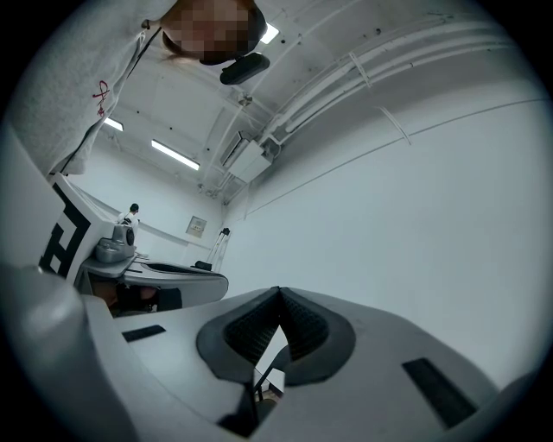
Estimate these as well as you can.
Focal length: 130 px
farthest of the surface at (376, 286) and the surface at (238, 106): The surface at (238, 106).
the surface at (353, 153) compared to the surface at (238, 181), nearer: The surface at (353, 153).
straight-line distance the surface at (238, 106) to the surface at (345, 162): 2.2 metres.
direct distance the surface at (276, 176)–the surface at (238, 181): 1.5 metres.
the surface at (251, 278) distance from the surface at (376, 286): 1.4 metres.
the surface at (276, 176) depth estimate: 2.2 metres.
depth at the surface at (251, 278): 1.7 metres.
the surface at (345, 162) depth: 1.2 metres.
